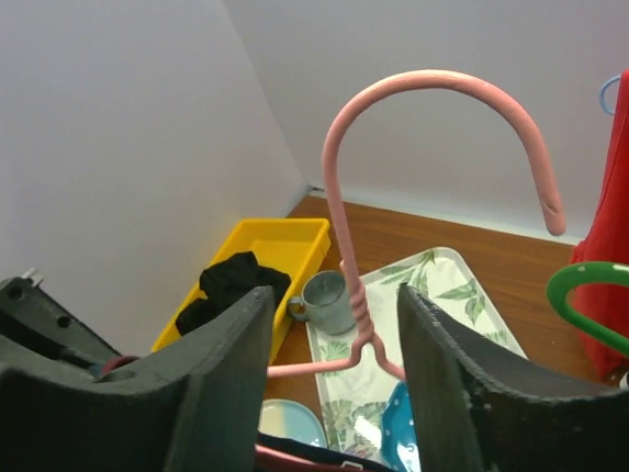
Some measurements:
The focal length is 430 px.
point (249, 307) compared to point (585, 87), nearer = Point (249, 307)
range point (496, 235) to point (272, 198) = 55 cm
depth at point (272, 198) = 110 cm
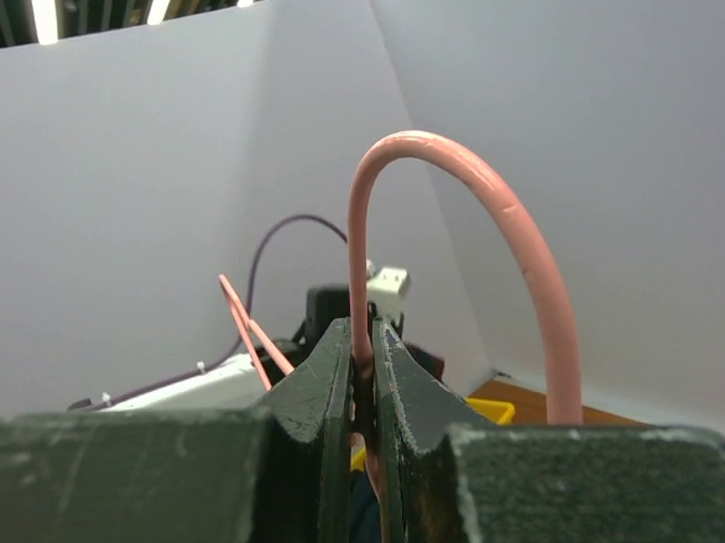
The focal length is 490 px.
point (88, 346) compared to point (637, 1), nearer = Point (637, 1)
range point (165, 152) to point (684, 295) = 85 cm
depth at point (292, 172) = 92 cm
